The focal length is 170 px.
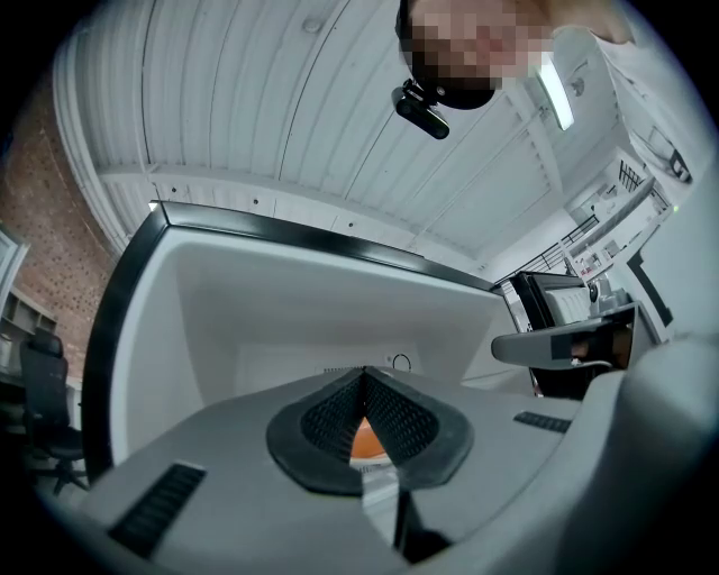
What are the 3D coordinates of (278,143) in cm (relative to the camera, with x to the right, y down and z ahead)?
(-72.2, -126.2, 113.5)

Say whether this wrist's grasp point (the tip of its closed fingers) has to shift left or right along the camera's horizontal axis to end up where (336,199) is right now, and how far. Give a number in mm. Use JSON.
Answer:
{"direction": "left", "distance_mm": 266}

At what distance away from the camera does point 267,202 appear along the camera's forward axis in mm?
1640

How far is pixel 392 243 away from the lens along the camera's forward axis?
2361 mm

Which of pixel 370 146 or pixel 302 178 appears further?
pixel 302 178

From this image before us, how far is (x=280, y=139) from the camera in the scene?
43.88 inches

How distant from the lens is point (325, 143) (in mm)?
1222

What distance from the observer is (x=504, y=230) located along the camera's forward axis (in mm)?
2398

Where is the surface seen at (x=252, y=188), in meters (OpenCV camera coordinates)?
(-0.984, -0.900, 1.261)

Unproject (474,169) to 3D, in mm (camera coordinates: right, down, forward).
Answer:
(1324, -1372, 1515)

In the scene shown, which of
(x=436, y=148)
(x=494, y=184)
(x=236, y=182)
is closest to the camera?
(x=236, y=182)

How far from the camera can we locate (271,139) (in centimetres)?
109.4

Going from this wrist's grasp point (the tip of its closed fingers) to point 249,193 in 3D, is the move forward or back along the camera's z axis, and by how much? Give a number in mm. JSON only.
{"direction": "forward", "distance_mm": 1195}

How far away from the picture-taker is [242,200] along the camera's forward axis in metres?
1.536

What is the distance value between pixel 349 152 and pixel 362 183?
363mm

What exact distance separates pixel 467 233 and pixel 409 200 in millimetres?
1329

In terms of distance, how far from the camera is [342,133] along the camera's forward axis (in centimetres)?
116.6

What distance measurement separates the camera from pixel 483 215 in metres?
2.128

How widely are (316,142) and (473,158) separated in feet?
5.441

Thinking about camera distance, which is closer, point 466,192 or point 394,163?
point 394,163

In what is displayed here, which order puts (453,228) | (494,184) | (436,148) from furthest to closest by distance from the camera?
(453,228)
(494,184)
(436,148)

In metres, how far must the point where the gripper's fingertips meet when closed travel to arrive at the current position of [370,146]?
1.800

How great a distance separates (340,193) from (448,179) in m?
1.262

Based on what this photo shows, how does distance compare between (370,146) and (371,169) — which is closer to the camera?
(370,146)

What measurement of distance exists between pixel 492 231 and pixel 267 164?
3411mm

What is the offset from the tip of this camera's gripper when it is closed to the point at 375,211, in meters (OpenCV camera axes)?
(0.175, -0.958, 1.823)

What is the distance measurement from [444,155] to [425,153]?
223 mm
